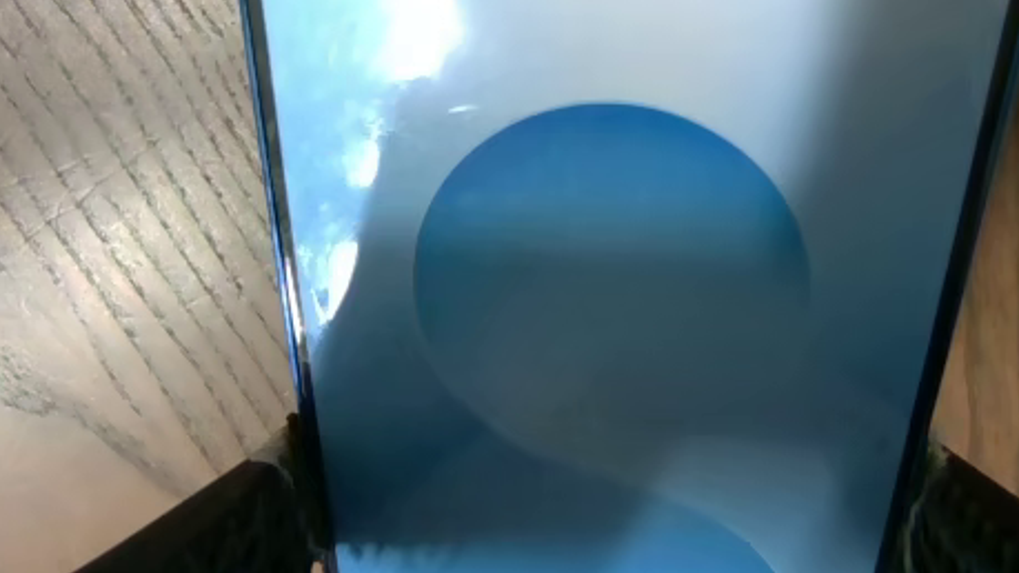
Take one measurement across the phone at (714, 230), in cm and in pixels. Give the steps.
True span ≈ 8.0 cm
Edges: (274, 230), (975, 230)
Apparent span = 975 - 274 = 701 px
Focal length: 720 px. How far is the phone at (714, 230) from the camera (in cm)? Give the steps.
Distance from the camera = focal length · true span / apparent span = 720 · 8.0 / 701 = 8.2 cm
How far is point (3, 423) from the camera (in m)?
0.178
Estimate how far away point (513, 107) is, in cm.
7.7
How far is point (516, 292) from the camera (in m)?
0.084
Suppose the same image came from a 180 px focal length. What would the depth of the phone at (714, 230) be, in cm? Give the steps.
Distance from the camera = focal length · true span / apparent span = 180 · 8.0 / 701 = 2.1 cm
